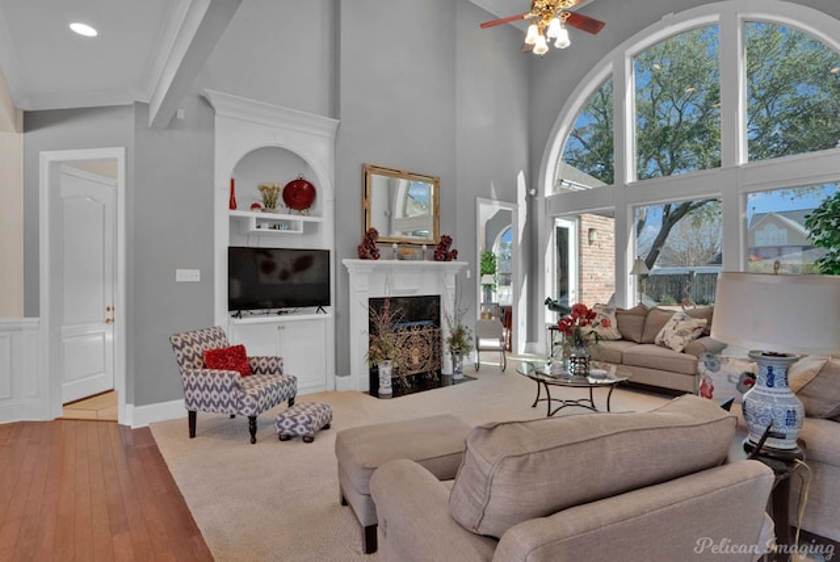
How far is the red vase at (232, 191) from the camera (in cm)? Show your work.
Edge pixels: (233, 178), (232, 210)
Actual span ~ 32.9 cm
Span in pixels = sqrt((233 - 232)**2 + (210 - 178)**2) = 32 px
Focal length ~ 440 px
Depth = focal length * actual span / span in pixels = 440 * 32.9 / 32 = 452.4 cm
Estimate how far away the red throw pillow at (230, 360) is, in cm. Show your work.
Edge pixels: (203, 360), (249, 361)
Actual span ~ 38.2 cm
Span in pixels = sqrt((249 - 203)**2 + (361 - 360)**2) = 46 px
Depth = focal length * actual span / span in pixels = 440 * 38.2 / 46 = 365.4 cm
